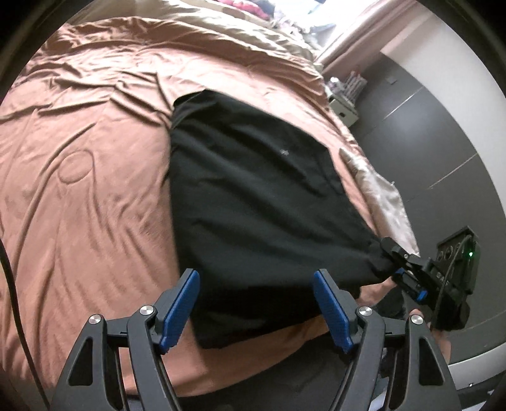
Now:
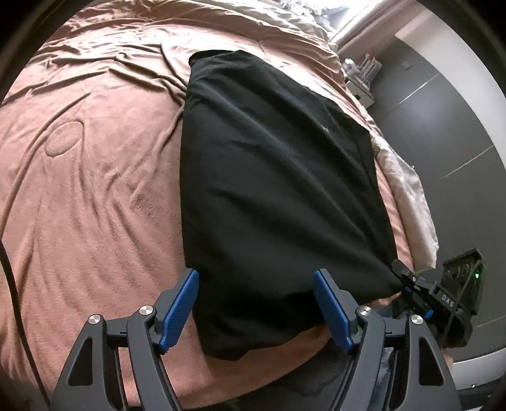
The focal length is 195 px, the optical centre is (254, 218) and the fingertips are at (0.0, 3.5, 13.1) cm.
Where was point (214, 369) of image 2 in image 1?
[208, 361]
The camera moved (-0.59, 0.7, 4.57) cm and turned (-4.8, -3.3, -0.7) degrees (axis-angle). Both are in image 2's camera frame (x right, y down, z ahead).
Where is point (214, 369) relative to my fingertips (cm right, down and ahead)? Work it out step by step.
Match in image 1: (208, 361)
Lens distortion: noticeable, but triangulation still works here
With the camera's turn undone = (208, 361) rotated by (4.8, 3.3, 0.7) degrees = (220, 335)
Shift in y = 335 - 369 = -34 px
Pixels from centre = 335 - 218 = 117 px
Depth = (focal length * move down - pixels from centre * move ahead) / shift = (195 * 0.7 - 117 * 4.57) / (-34) = (136.5 - 534.69) / (-34) = -398.19 / (-34) = 11.7 cm
Right of the camera: about -3.1 cm
Down from the camera: about 11.8 cm
From the fingertips = (right, down, depth) - fingertips = (-3.1, 11.8, 11.7) - (0.0, 3.5, 13.1) = (-3.1, 8.3, -1.4) cm
If I closed now, would that point be between the fingertips? no
